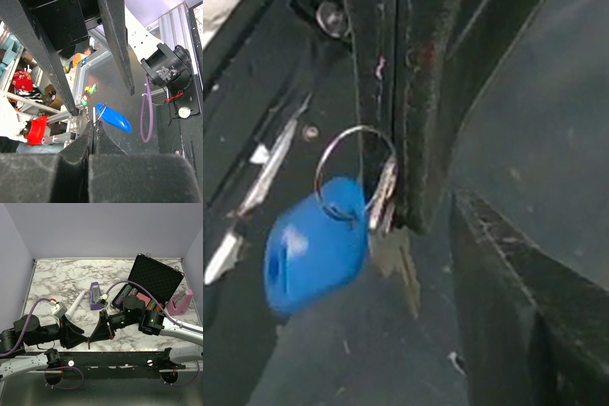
<question>The point at (263, 212) and the point at (403, 174): which of them is farther from the lens?
(1) the point at (403, 174)
(2) the point at (263, 212)</question>
<answer>(2)</answer>
<question>Compute the depth of the point at (550, 114) in camera coordinates.
(1) 71 cm
(2) 120 cm</question>
<answer>(1)</answer>
<question>Does the point at (594, 321) appear closer to the camera than the point at (217, 239) in this picture?
(1) No
(2) Yes</question>
<answer>(2)</answer>
<question>Does the gap between the lens and the point at (307, 138) exceed 100 cm?
(1) Yes
(2) No</question>
<answer>(2)</answer>
<question>Could you tell me how far apart the point at (217, 239) and the point at (263, 212) really are?
(1) 4 cm
(2) 11 cm
(3) 8 cm
(4) 5 cm</question>
<answer>(1)</answer>
<question>40 cm: is the point at (385, 120) farther than that from the camera?
(1) Yes
(2) No</question>
<answer>(2)</answer>
<question>need distance the point at (307, 138) to the point at (403, 174)
(1) 26 cm
(2) 40 cm</question>
<answer>(2)</answer>
